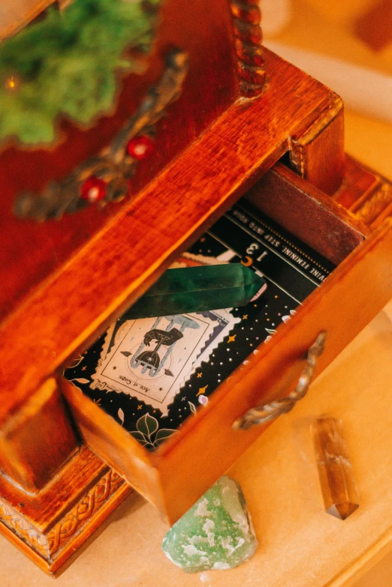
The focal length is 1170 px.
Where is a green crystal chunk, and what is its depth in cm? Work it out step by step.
Position in the image: (197, 290)
Edges: (125, 312), (262, 278)
Span in pixels = √((262 - 125)² + (312 - 278)²) = 141 px
True span ≈ 6.4 cm
Depth = focal length · true span / span in pixels = 1170 · 6.4 / 141 = 53.1 cm
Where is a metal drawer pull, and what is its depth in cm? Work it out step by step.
Position in the image: (291, 398)
Edges: (245, 429), (326, 330)
Span in pixels = √((326 - 245)² + (429 - 330)²) = 128 px
True span ≈ 5.2 cm
Depth = focal length · true span / span in pixels = 1170 · 5.2 / 128 = 47.5 cm
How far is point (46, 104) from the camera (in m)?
0.42
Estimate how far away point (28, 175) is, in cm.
43.6
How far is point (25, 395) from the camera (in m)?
0.46
